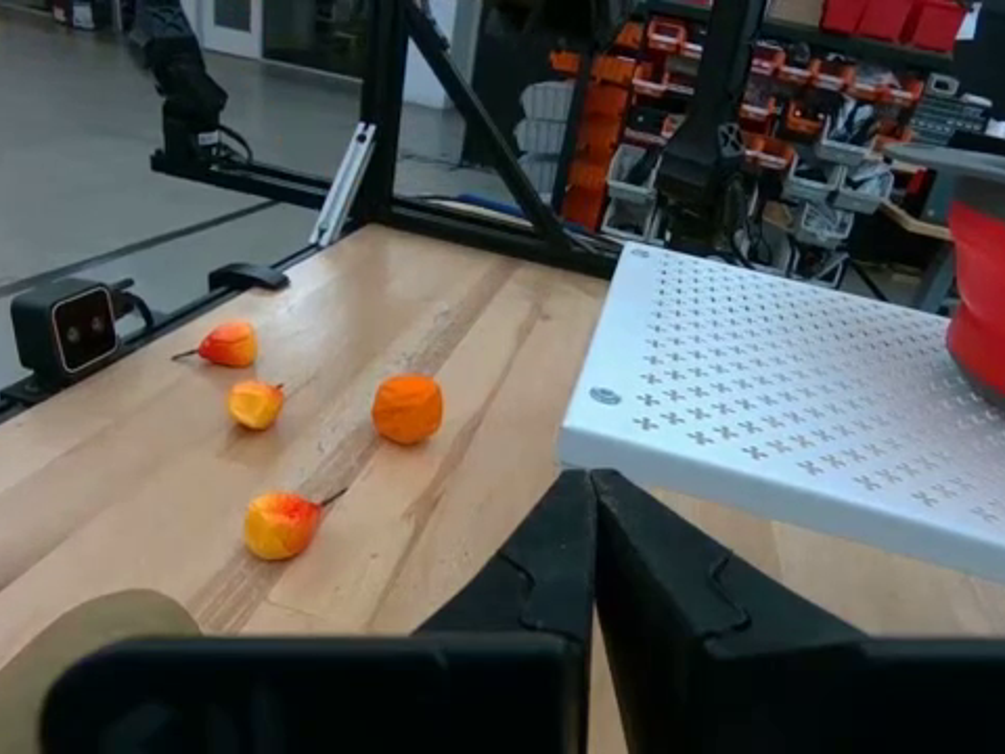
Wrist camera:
1. Measured side to side, is the small orange fruit at pixel [407, 405] larger than 3 cm?
yes
2. So how far away from us is the small orange fruit at pixel [407, 405] in this picture, in cm? Just the number.
39.1
